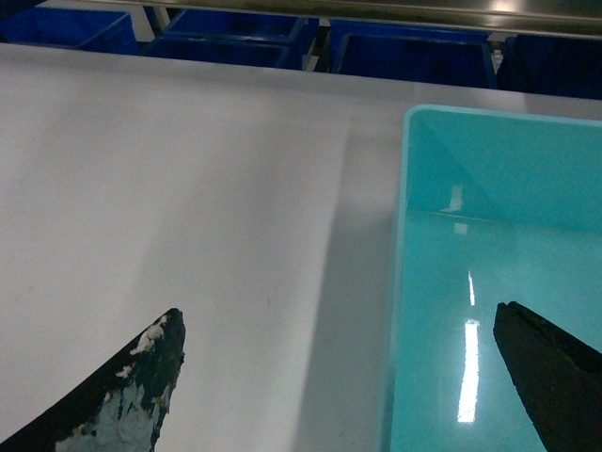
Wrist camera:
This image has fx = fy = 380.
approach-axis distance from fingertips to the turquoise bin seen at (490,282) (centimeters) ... 14.0
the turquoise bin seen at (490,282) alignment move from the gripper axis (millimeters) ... 123 right / 98 down
